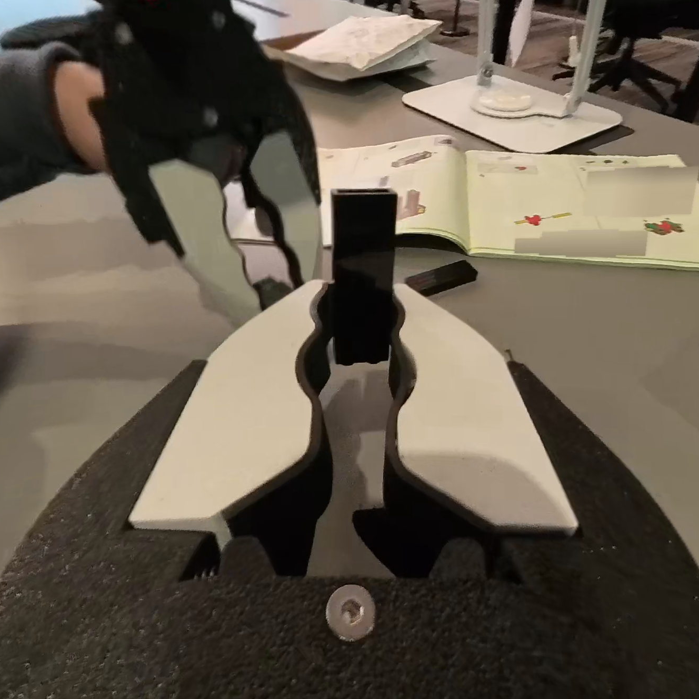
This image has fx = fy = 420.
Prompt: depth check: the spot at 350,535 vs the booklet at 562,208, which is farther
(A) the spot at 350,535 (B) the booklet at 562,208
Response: B

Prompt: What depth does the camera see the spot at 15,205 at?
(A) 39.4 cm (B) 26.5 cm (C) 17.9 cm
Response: A

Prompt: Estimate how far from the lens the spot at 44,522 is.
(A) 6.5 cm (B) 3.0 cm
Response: A

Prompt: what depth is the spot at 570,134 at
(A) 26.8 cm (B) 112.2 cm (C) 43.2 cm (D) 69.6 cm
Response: C

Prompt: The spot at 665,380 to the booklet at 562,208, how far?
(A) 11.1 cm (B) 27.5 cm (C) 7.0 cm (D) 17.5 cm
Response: D

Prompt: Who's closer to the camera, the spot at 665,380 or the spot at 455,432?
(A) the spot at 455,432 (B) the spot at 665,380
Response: A

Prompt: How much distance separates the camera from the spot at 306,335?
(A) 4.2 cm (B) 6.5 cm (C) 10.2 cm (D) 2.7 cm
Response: C

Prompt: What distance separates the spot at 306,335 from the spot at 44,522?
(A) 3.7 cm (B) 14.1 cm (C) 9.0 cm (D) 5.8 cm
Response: D

